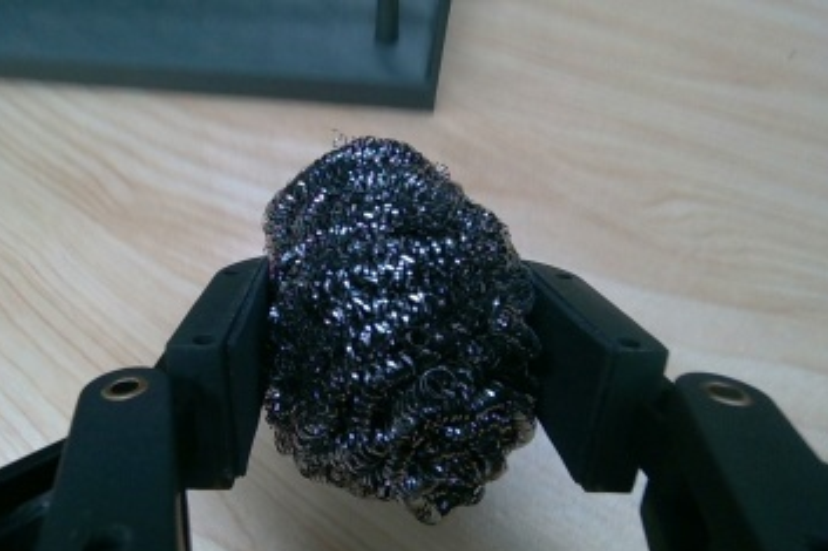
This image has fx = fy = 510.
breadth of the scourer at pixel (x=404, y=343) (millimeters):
43
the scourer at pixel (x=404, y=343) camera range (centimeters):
7.7
